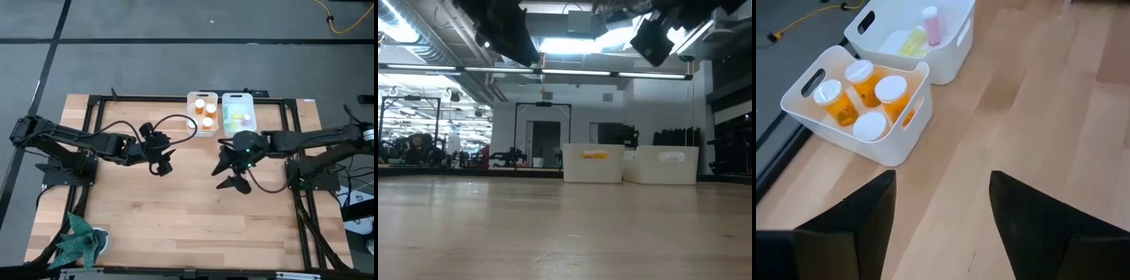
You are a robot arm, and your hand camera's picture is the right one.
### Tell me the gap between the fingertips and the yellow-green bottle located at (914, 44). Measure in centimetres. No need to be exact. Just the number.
44

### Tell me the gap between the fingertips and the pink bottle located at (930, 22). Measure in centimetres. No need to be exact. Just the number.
40

